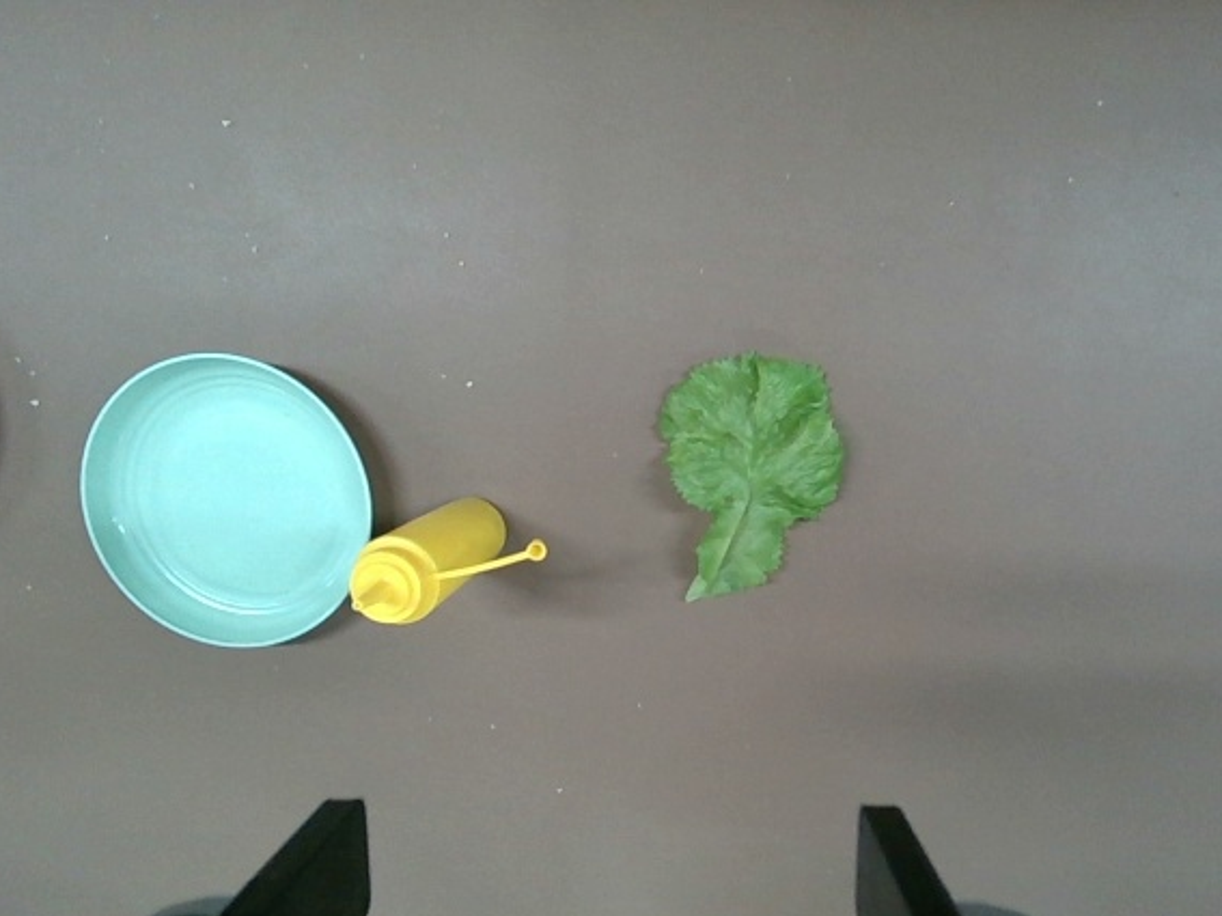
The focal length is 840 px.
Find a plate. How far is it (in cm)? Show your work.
Position in the image: (227, 507)
Opposite edges: (225, 354), (225, 645)
Apparent size = 645 − 354 = 291 px
Actual size ≈ 19.8 cm
Depth = focal length × actual size ÷ apparent size = 840 × 19.8 ÷ 291 = 57.2 cm
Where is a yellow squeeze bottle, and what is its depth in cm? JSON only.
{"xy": [414, 565], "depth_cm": 42.8}
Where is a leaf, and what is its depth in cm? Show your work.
Position in the image: (753, 447)
Opposite edges: (737, 355), (773, 570)
Apparent size = √((773 − 737)² + (570 − 355)²) = 218 px
Actual size ≈ 14.3 cm
Depth = focal length × actual size ÷ apparent size = 840 × 14.3 ÷ 218 = 55.1 cm
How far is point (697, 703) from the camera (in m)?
0.587
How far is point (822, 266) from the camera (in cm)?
52.8
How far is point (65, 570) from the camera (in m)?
0.593
